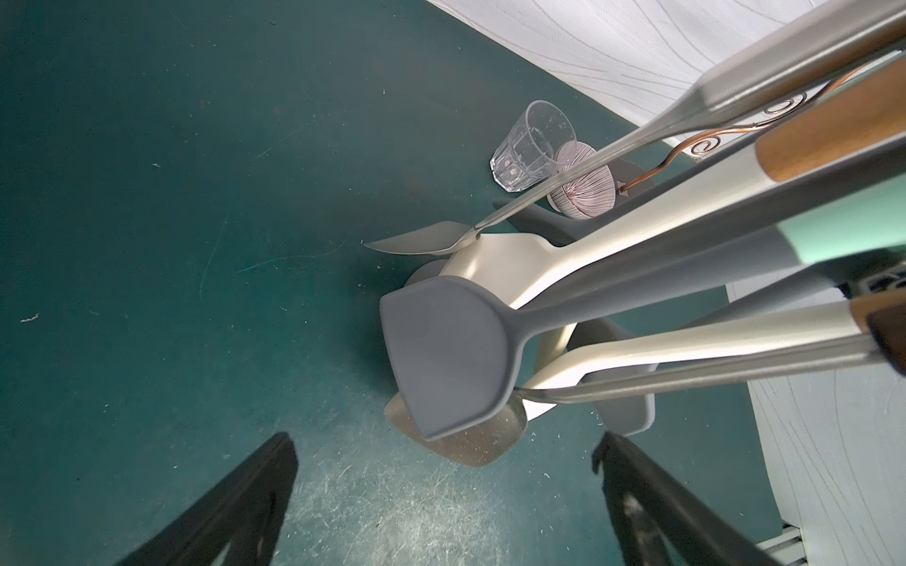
fingertips to the spatula at (800, 55): 6 inches
